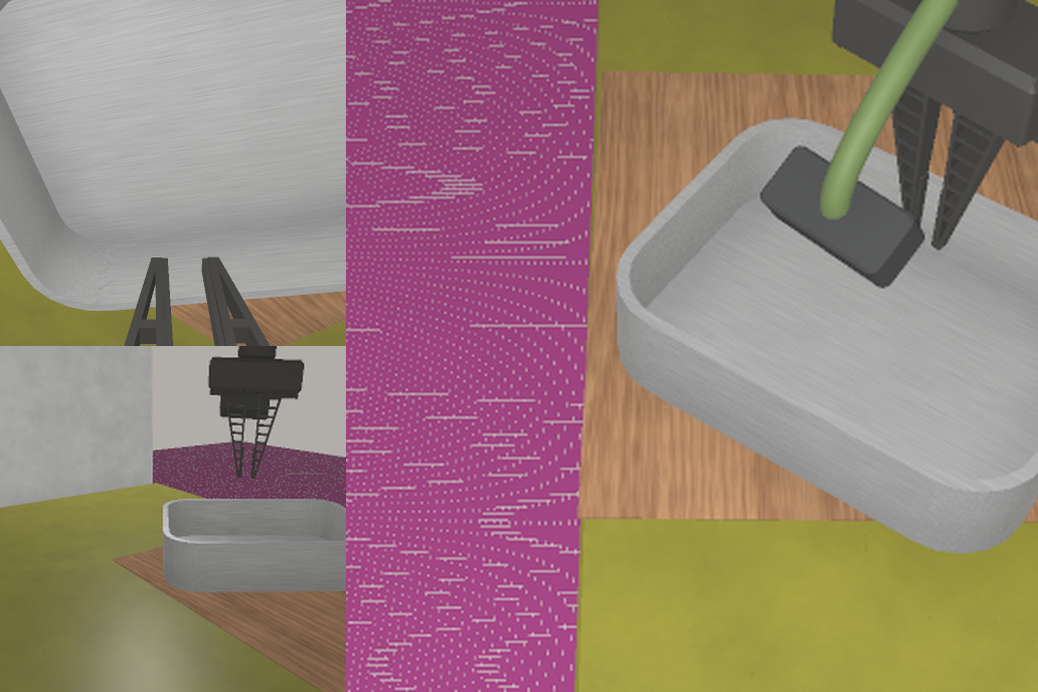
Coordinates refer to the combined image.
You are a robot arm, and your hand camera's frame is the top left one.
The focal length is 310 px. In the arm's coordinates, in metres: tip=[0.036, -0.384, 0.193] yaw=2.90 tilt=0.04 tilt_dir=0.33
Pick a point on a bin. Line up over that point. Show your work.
Bin: pixel (174, 129)
Spot straight below the gripper: (174, 128)
Offset right in the picture ≈ -0.001 m
Offset up in the picture ≈ -0.001 m
Picture right, in the arm's axes = (cos(yaw), sin(yaw)) = (cos(2.90), sin(2.90)) = (-0.971, 0.239)
Picture up, in the arm's axes = (-sin(yaw), cos(yaw)) = (-0.239, -0.971)
Move = offset right × picture right + offset up × picture up = -0.001 × (-0.971, 0.239) + (-0.001) × (-0.239, -0.971) = (0.001, 0.001) m
Goal = tip + move = (0.036, -0.384) + (0.001, 0.001) = (0.037, -0.383) m
Length of the move = √(0.001² + 0.001²) = 0.001 m
Already lined up (within 0.02 m)? 0.001 < 0.02, so yes
